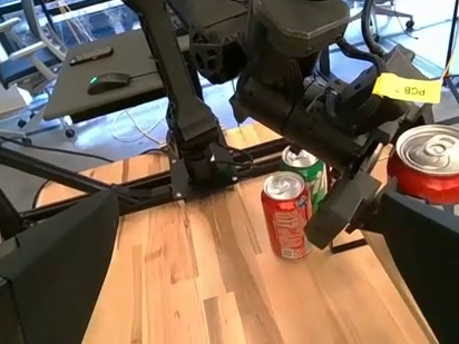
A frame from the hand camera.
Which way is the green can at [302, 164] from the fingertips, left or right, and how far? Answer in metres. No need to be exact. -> right 0.10
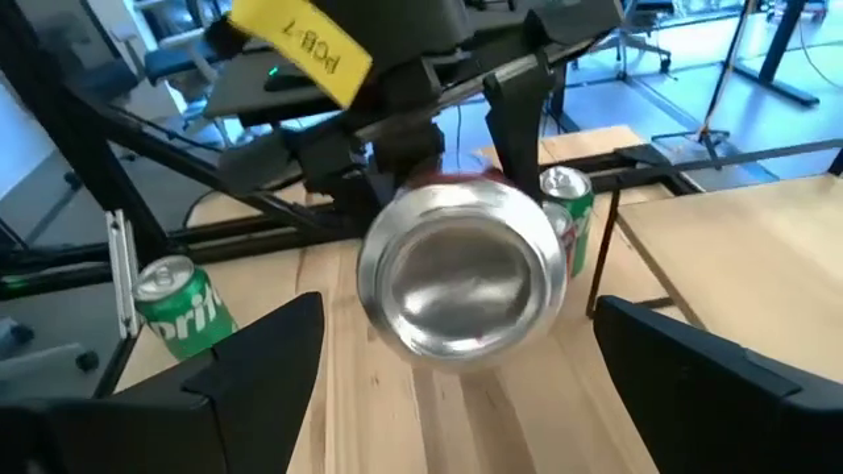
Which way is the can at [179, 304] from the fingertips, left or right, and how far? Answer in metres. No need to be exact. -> left 0.24
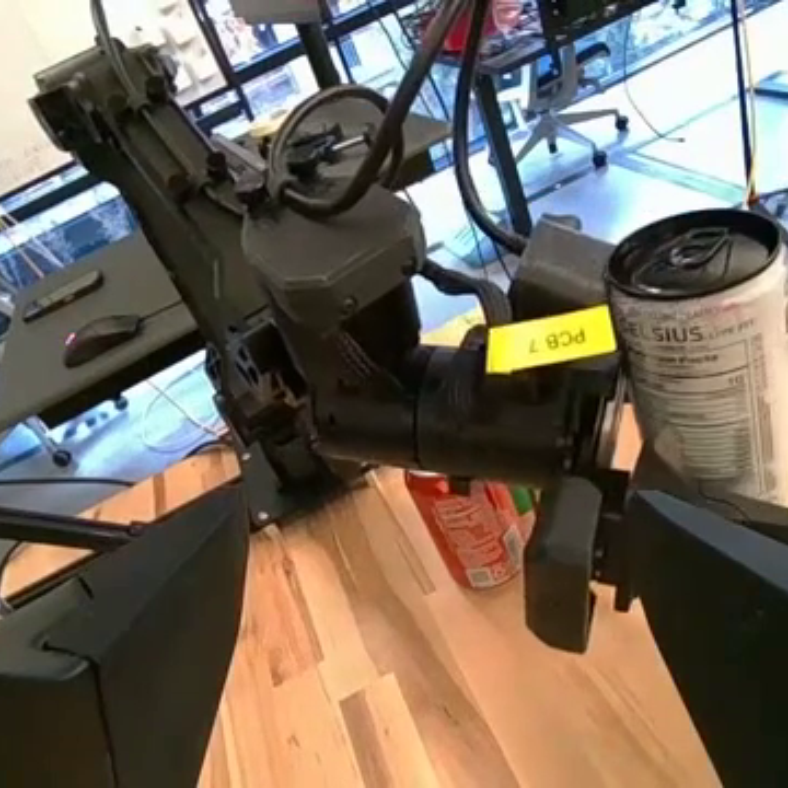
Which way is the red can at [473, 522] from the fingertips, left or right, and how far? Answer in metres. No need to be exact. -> right 0.05
